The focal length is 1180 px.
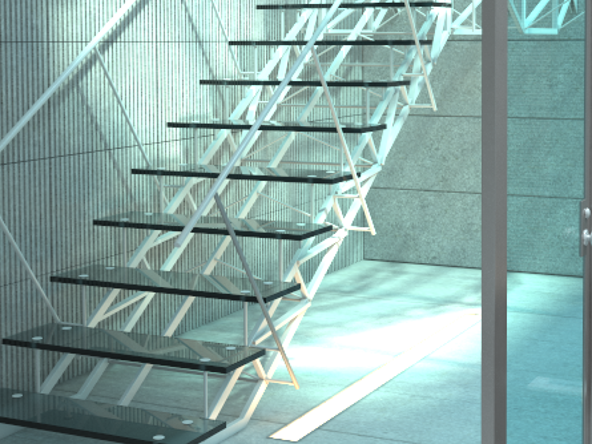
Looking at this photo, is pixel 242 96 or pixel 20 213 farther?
pixel 242 96

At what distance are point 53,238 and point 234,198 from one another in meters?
1.23

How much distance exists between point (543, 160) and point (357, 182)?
156cm

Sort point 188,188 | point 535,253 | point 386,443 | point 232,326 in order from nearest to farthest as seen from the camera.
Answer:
point 535,253 → point 386,443 → point 188,188 → point 232,326

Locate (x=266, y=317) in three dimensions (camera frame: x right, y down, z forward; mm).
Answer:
(-87, 285, 3636)

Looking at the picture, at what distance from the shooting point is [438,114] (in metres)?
6.24

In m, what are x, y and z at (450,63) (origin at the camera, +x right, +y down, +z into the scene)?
(0.82, -0.84, 6.17)

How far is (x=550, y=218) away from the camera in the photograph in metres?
2.70

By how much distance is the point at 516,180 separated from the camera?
8.07 feet

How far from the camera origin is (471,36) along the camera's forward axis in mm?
6093

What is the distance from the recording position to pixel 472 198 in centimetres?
622

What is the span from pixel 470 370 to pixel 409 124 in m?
2.22

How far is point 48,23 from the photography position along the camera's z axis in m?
4.10

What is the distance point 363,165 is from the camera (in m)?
4.63

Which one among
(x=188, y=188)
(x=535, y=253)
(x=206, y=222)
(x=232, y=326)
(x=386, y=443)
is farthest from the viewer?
(x=232, y=326)

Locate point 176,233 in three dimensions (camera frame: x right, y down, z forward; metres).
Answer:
(-0.45, 0.04, 4.51)

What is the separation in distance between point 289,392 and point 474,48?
2.63 m

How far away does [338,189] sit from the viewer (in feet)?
14.1

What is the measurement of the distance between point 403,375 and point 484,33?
89.3 inches

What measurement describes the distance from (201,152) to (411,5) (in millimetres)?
1083

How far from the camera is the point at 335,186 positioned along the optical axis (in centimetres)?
428

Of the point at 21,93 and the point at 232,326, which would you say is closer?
the point at 21,93

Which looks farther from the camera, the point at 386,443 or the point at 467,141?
the point at 467,141
